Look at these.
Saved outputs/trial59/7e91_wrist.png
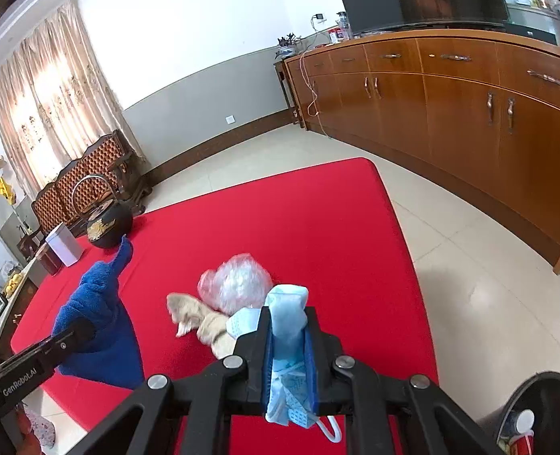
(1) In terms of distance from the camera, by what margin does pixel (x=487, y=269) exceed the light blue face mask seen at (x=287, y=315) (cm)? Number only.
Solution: 51.7
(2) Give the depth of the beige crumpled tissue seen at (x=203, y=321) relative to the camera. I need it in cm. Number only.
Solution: 21.1
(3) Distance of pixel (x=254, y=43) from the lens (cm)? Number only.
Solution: 217.7
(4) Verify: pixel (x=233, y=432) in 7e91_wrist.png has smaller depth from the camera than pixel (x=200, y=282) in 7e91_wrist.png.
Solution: Yes.
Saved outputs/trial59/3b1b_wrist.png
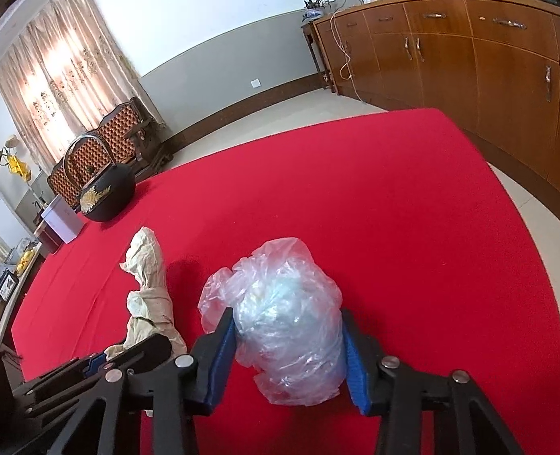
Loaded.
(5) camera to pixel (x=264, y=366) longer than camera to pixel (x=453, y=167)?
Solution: No.
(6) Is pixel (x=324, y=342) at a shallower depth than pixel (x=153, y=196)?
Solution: Yes.
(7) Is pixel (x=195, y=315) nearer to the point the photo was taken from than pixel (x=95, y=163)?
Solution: Yes.
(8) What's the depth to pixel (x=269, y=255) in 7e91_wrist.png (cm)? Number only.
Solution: 31.1
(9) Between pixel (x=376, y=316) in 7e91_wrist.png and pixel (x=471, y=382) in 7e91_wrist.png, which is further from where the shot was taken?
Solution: pixel (x=471, y=382) in 7e91_wrist.png
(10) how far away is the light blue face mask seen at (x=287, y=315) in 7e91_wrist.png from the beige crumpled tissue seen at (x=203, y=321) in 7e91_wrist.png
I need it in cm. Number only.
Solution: 14.2
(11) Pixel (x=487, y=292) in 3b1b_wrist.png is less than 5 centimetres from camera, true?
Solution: No.
